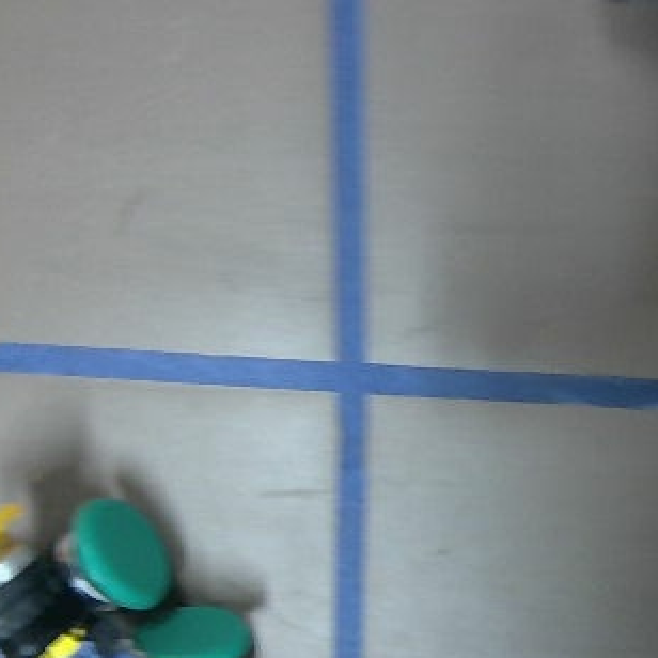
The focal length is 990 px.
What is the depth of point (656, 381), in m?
0.318
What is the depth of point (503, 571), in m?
0.334
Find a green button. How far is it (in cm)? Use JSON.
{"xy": [120, 550], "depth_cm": 31.2}
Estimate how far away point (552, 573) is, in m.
0.333
